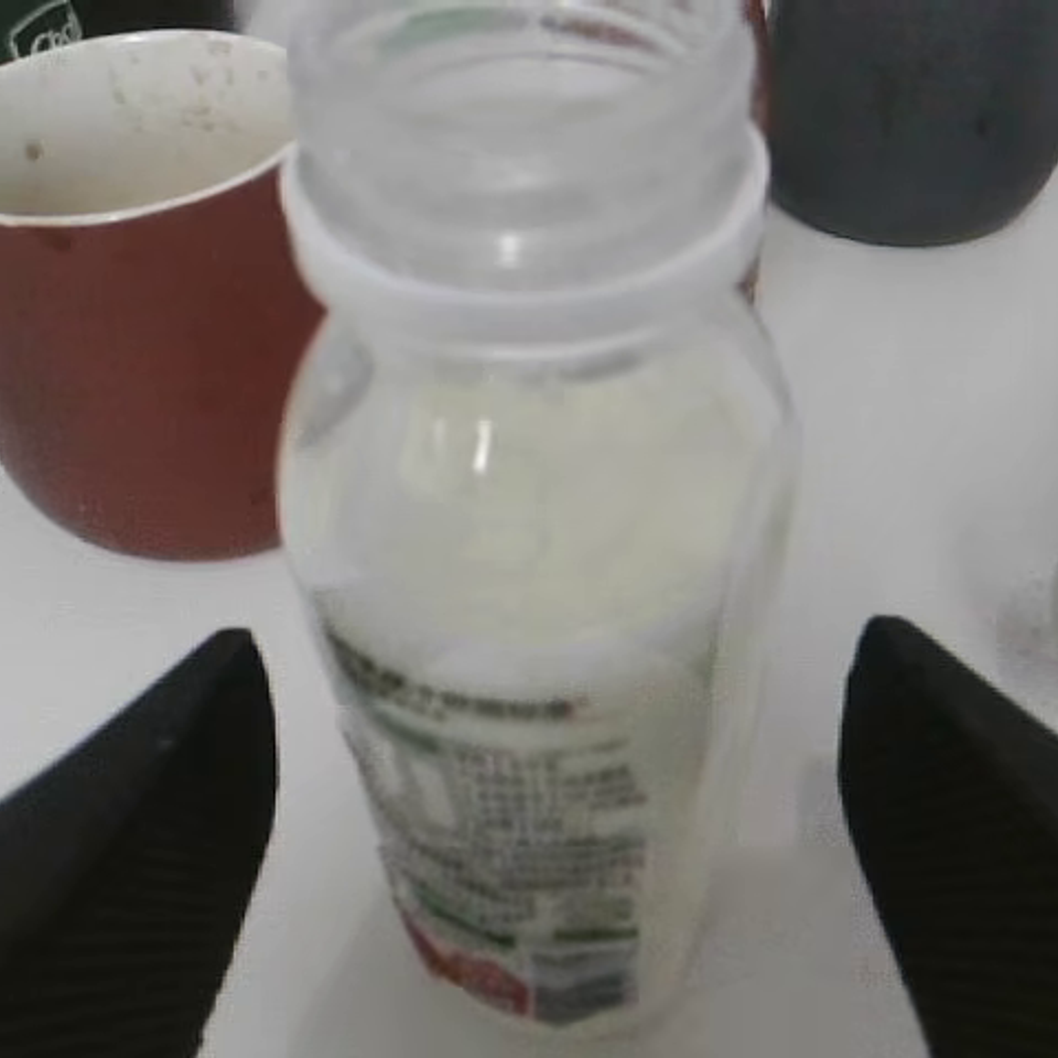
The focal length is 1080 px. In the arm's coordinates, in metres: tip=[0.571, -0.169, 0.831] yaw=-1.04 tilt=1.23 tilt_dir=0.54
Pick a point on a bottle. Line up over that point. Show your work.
Bottle: pixel (459, 545)
Spot straight below the gripper: (577, 967)
Gap right in the picture: about -0.008 m
Gap up in the picture: about -0.006 m, ignoring height (the point only appears above the landing spot because of the viewpoint)
Picture right, in the arm's axes = (cos(yaw), sin(yaw)) = (cos(-1.04), sin(-1.04)) = (0.506, -0.862)
Picture up, in the arm's axes = (-sin(yaw), cos(yaw)) = (0.862, 0.506)
Move = gap right * picture right + gap up * picture up = -0.008 * (0.506, -0.862) + (-0.006) * (0.862, 0.506) = (-0.009, 0.004) m
Target = tip + move = (0.571, -0.169) + (-0.009, 0.004) = (0.562, -0.165) m
Distance to move = sqrt((-0.009)^2 + 0.004^2) = 0.010 m
Lined up before moving (within 0.02 m)? 0.010 < 0.02, so yes
